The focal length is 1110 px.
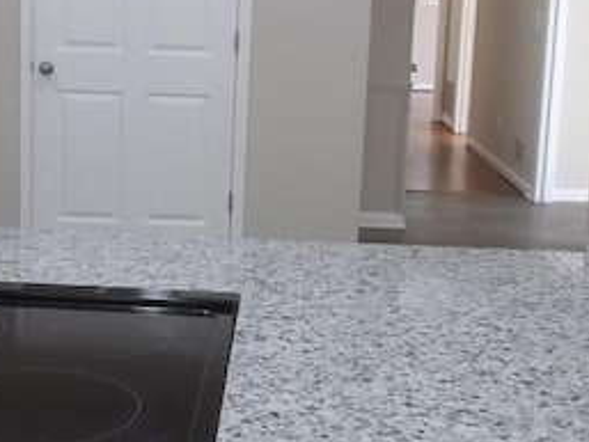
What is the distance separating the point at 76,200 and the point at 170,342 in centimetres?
358

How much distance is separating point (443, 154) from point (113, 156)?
4.45 metres

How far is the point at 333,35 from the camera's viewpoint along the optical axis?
4726 millimetres

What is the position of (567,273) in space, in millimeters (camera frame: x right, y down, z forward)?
(429, 82, 1754)

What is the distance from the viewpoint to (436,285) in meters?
1.67

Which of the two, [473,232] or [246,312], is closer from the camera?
[246,312]

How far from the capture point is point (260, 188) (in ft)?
15.9

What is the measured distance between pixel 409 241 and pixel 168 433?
4744 millimetres

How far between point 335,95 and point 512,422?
371 cm

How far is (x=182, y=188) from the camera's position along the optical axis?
4.86 m

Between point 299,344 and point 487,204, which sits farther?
point 487,204

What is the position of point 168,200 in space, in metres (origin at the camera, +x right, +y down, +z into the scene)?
(-0.55, -0.09, 4.87)

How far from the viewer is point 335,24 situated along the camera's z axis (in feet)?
15.5

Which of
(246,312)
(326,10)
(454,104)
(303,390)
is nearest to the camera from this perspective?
(303,390)

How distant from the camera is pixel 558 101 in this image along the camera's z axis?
6.88m

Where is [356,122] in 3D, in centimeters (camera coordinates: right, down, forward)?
(27, -43, 480)

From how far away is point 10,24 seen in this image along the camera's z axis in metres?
4.69

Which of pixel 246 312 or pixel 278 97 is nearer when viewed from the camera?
pixel 246 312

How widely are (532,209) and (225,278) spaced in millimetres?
5404

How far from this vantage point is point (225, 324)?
4.77 feet

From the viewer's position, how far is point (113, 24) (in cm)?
472

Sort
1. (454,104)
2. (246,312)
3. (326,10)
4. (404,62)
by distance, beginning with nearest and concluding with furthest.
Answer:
(246,312)
(326,10)
(404,62)
(454,104)

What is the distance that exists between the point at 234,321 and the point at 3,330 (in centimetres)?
29
